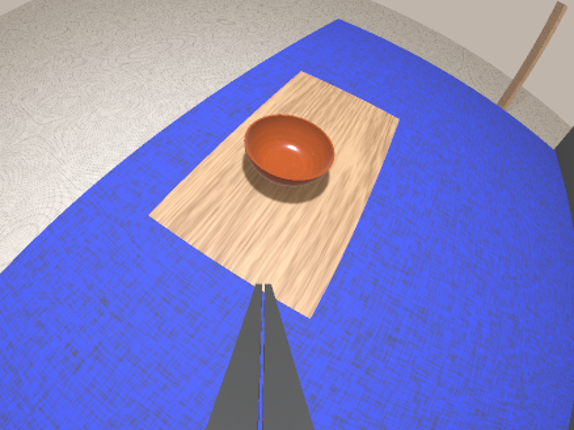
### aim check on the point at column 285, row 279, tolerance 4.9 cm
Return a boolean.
False

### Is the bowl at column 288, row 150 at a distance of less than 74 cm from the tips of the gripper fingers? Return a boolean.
True

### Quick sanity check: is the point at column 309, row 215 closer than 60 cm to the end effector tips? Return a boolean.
True

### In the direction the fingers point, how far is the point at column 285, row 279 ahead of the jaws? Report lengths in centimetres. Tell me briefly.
Still 20.9 cm.

